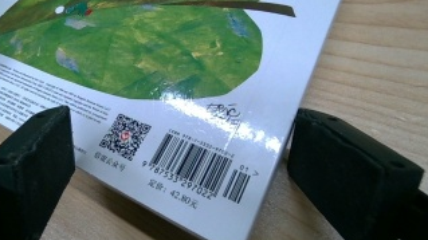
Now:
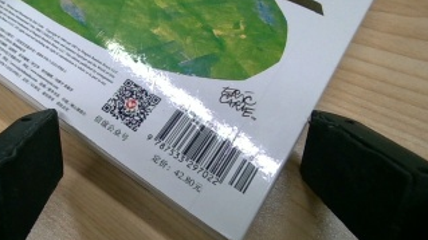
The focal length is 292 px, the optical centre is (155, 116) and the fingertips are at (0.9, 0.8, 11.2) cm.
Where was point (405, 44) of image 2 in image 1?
[368, 33]
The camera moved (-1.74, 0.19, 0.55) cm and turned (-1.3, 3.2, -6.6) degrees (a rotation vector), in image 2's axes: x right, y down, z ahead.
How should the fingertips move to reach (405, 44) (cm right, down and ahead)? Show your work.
Same point in image 1: (368, 33)
Lens distortion: small
Corrected for the turn = (368, 33) rotated by (1.3, -3.2, 6.6) degrees = (353, 53)
Parallax in x = 353 - 405 = -52 px
Pixels from centre = 353 - 155 = 198 px
Depth = (focal length × move right - pixels from centre × move ahead) / parallax = (292 × (-1.74) - 198 × 0.55) / (-52) = (-508.08 - 108.9) / (-52) = -616.98 / (-52) = 11.9 cm
Right of the camera = (x - centre x) × depth / focal length = (405 - 155) × 11.9 / 292 = 10.2 cm
Down from the camera = (y - centre y) × depth / focal length = (44 - 116) × 11.9 / 292 = -2.9 cm
Offset = (right, down, depth) - fingertips = (10.2, -2.9, 11.9) - (0.9, 0.8, 11.2) = (9.3, -3.7, 0.7) cm
Between the fingers? no
